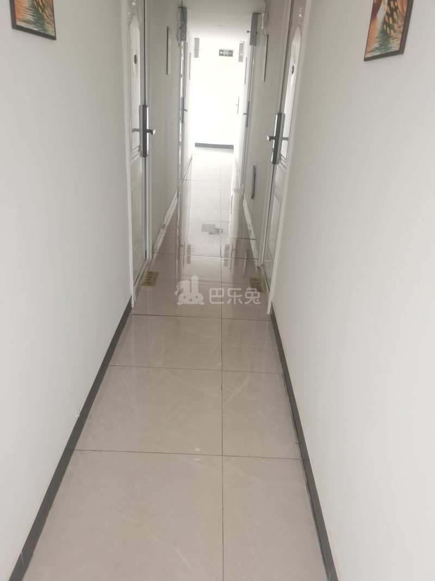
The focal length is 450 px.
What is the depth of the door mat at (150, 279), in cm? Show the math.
Edge pixels: (143, 278), (157, 278)
Real size: about 11.0 cm
Size in pixels = 157 - 143 = 14 px
Distance from the camera = focal length * real size / size in pixels = 450 * 11.0 / 14 = 353.6 cm
